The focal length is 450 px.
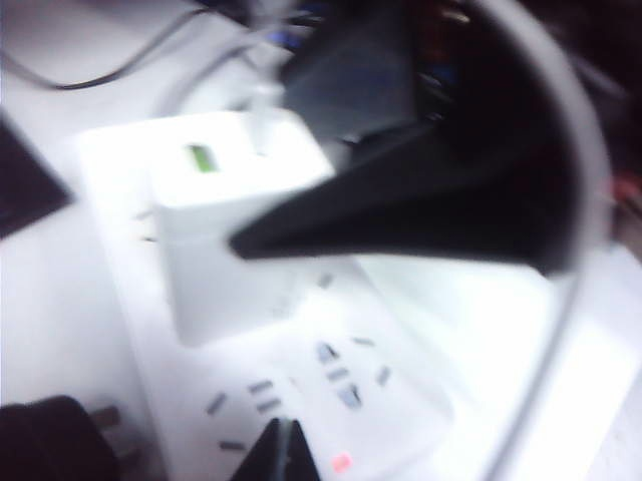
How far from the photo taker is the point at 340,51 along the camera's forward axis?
0.430 ft

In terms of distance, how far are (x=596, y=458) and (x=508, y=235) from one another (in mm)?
125

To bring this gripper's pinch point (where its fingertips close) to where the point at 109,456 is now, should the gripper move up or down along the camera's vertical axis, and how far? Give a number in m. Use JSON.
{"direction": "down", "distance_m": 0.021}

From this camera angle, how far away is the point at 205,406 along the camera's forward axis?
145 millimetres

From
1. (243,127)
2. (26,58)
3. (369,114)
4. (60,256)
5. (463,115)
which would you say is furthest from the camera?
(26,58)

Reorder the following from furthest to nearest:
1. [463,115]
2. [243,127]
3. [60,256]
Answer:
1. [60,256]
2. [243,127]
3. [463,115]

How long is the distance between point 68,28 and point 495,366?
1.141 feet

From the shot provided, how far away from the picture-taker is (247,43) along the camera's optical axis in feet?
1.157

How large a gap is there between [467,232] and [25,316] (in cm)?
16.8

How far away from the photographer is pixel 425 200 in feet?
0.371

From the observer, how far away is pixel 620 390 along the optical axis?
206 mm

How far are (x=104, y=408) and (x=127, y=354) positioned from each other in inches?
0.83

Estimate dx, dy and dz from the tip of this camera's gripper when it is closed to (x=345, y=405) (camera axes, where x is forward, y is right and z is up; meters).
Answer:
(0.060, 0.015, -0.018)

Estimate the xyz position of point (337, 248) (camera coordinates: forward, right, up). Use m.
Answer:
(0.113, 0.002, -0.002)

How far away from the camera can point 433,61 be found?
0.147 meters

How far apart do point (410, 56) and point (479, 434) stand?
14.3 cm

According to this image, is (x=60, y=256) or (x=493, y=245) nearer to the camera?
(x=493, y=245)

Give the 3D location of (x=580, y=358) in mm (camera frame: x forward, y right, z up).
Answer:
(213, 117, -54)

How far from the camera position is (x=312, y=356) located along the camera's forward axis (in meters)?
0.162

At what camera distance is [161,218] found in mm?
107

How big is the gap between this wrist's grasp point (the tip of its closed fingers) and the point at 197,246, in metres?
0.048

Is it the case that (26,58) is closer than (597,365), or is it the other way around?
(597,365)

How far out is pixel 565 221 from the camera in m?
0.103

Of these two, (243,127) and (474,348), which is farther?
(474,348)

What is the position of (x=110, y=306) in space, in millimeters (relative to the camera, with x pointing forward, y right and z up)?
(186, -89, -26)

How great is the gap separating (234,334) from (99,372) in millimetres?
54

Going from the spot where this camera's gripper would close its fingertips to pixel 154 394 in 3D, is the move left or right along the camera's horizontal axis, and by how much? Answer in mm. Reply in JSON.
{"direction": "left", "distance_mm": 46}
